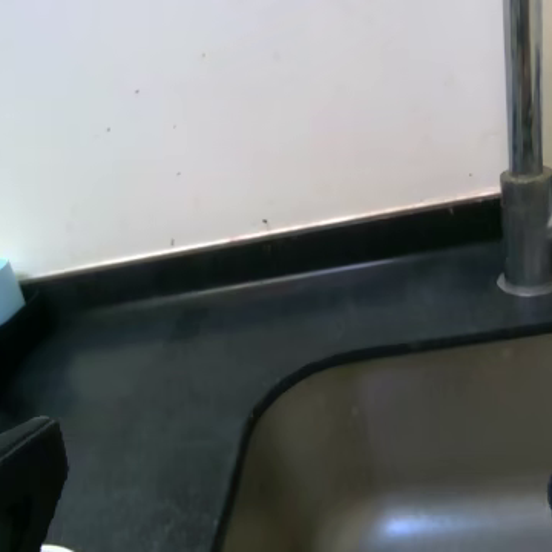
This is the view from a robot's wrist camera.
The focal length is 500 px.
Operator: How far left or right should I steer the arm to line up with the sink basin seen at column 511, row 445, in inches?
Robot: 4.7 inches to the right
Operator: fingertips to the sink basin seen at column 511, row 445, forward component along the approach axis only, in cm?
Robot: 14.7 centimeters
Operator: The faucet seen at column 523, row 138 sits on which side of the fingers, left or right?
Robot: right
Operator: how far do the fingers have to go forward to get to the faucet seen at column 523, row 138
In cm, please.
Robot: 27.0 centimeters
